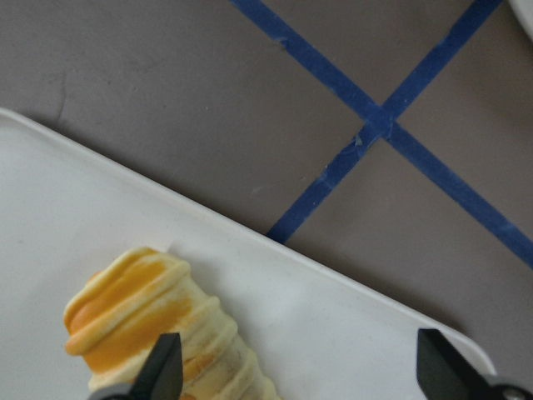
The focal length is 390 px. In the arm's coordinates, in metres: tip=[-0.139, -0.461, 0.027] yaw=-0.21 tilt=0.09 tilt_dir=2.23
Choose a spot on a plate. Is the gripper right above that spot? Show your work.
Plate: at (326, 337)
Where the gripper would land: (297, 313)
Gap right in the image ≈ 0.014 m
Gap up in the image ≈ -0.012 m
Image right, in the arm's axes = (cos(yaw), sin(yaw)) = (cos(-0.21), sin(-0.21)) = (0.978, -0.208)
Image up, in the arm's axes = (-sin(yaw), cos(yaw)) = (0.208, 0.978)
Move = gap right · image right + gap up · image up = 0.014 · (0.978, -0.208) + (-0.012) · (0.208, 0.978) = (0.011, -0.015) m
Goal = tip + move = (-0.139, -0.461) + (0.011, -0.015) = (-0.128, -0.476) m
Length of the move = √(0.011² + (-0.015)²) = 0.019 m
Lined up (within 0.02 m)? 0.019 < 0.02, so yes
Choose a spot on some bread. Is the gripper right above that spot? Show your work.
Bread: at (145, 296)
Where the gripper would land: (297, 313)
Gap right in the image ≈ -0.064 m
Gap up in the image ≈ 0.019 m
Image right, in the arm's axes = (cos(yaw), sin(yaw)) = (cos(-0.21), sin(-0.21)) = (0.978, -0.208)
Image up, in the arm's axes = (-sin(yaw), cos(yaw)) = (0.208, 0.978)
Move = gap right · image right + gap up · image up = -0.064 · (0.978, -0.208) + 0.019 · (0.208, 0.978) = (-0.059, 0.032) m
Goal = tip + move = (-0.139, -0.461) + (-0.059, 0.032) = (-0.198, -0.429) m
Length of the move = √((-0.059)² + 0.032²) = 0.067 m
Lined up (within 0.02 m)? 0.067 ≥ 0.02, so no
